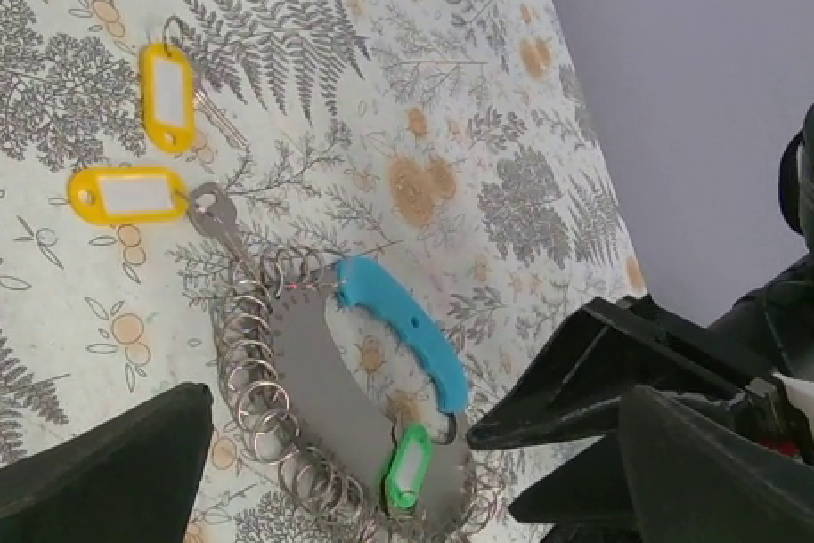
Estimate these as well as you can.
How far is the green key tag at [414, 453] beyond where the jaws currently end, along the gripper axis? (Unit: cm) 8.9 centimeters.
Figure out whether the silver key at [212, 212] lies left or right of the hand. Left.
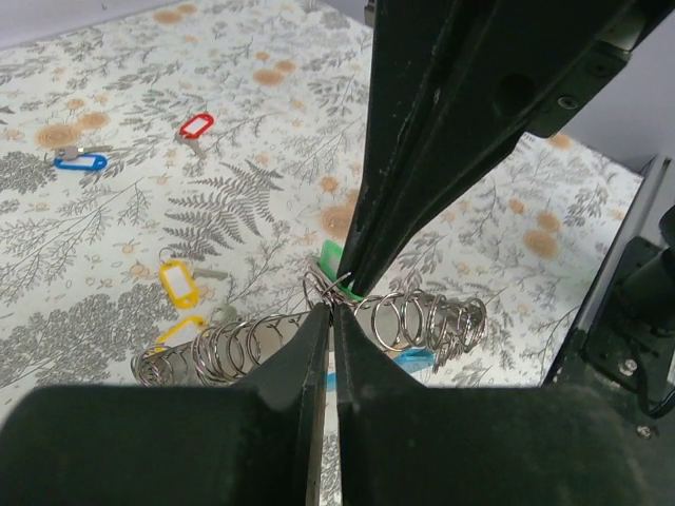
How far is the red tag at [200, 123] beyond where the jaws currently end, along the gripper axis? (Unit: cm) 34.2 centimeters.
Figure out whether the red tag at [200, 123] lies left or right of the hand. Left.
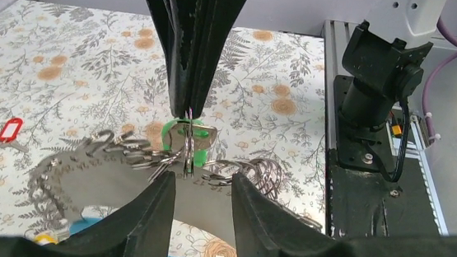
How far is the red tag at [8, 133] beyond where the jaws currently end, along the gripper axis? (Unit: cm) 21.6 centimeters.
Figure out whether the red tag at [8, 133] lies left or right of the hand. Left.
